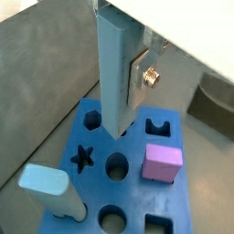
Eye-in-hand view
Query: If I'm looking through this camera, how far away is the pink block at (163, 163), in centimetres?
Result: 20.9 centimetres.
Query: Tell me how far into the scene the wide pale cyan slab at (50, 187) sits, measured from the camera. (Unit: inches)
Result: 5.7 inches.
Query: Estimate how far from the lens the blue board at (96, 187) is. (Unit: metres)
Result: 0.242 metres.
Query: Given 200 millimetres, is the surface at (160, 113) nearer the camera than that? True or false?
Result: False.
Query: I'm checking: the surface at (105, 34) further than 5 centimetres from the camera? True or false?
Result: True.
